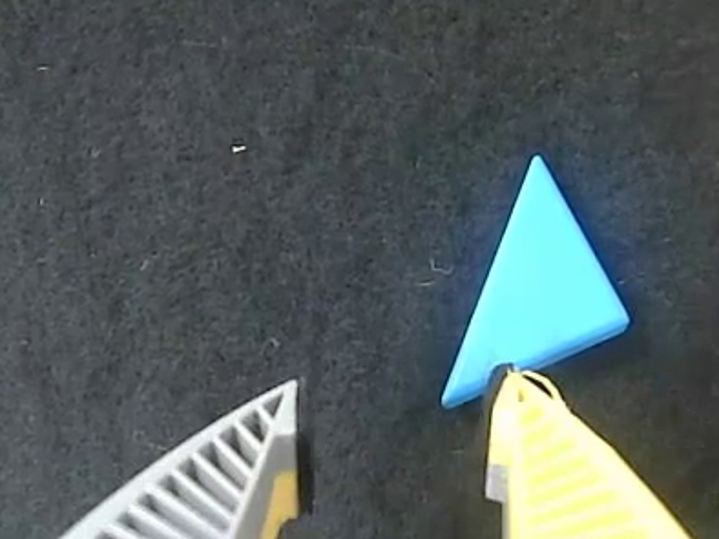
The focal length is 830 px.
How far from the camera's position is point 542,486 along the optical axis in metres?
0.105

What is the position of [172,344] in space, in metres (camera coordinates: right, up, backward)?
(-0.037, -0.015, -0.161)

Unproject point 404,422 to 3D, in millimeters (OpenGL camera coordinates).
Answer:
(8, -27, -148)

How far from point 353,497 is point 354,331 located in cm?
3.0

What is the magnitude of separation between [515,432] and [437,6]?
90mm

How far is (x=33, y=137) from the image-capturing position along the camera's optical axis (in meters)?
0.181

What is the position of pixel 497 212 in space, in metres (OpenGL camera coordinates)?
(0.025, 0.010, -0.153)

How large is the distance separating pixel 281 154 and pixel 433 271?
0.039 m

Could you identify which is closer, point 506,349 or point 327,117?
point 506,349

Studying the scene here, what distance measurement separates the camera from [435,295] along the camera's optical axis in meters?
0.152

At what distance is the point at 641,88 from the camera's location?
15.2 cm

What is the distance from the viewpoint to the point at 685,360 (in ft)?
0.459

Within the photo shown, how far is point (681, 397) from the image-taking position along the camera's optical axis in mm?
139

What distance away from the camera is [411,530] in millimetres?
143

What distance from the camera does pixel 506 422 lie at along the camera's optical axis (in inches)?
4.71

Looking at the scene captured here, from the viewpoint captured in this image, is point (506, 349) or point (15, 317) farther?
point (15, 317)

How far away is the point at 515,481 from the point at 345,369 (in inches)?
2.02

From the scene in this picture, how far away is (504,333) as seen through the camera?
0.464 feet

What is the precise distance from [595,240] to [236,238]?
2.67 inches

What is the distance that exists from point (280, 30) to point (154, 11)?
30 millimetres

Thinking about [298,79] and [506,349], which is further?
[298,79]
